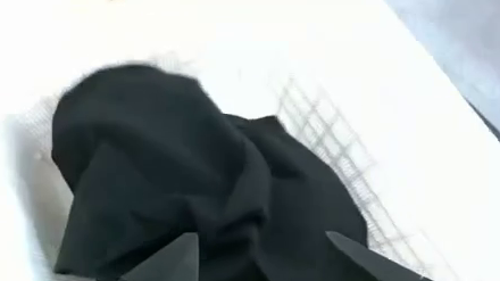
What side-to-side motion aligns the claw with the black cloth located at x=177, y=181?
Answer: Roughly 42 mm to the left for the black cloth located at x=177, y=181.
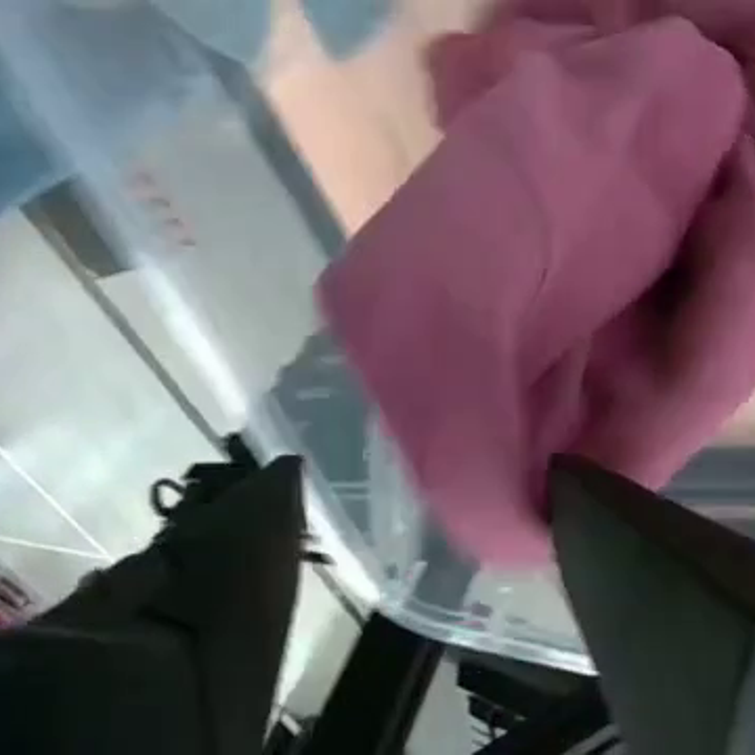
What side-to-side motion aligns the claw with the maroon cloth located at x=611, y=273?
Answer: Roughly 38 mm to the right for the maroon cloth located at x=611, y=273.
